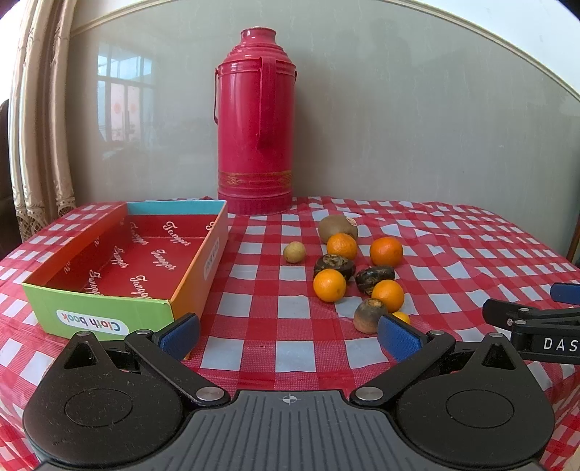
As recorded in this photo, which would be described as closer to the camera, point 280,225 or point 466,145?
point 280,225

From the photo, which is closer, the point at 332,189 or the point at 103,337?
the point at 103,337

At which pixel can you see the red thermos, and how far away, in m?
(255, 119), 0.403 m

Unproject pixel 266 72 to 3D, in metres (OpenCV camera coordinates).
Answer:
(-0.036, -0.268, 0.344)

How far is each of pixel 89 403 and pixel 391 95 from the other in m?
0.681

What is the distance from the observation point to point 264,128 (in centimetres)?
39.9

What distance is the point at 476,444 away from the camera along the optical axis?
3.5 cm

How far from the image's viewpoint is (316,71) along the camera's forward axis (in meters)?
0.499

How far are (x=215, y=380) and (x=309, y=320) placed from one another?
99 mm

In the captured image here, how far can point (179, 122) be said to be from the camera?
53.6 cm

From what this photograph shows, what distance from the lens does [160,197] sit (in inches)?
23.95

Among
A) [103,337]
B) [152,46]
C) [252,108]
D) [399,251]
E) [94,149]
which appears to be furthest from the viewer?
[94,149]

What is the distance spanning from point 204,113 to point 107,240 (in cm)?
37.7

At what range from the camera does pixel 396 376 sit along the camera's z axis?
67mm

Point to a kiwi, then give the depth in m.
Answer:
[338,227], 0.352 m

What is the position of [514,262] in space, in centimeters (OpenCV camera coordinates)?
(37.6, 2.0, 33.9)

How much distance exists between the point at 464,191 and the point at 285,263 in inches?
23.19

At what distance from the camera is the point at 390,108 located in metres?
0.534

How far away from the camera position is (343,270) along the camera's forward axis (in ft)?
0.897

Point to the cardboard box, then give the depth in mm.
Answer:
[127, 260], 305 mm
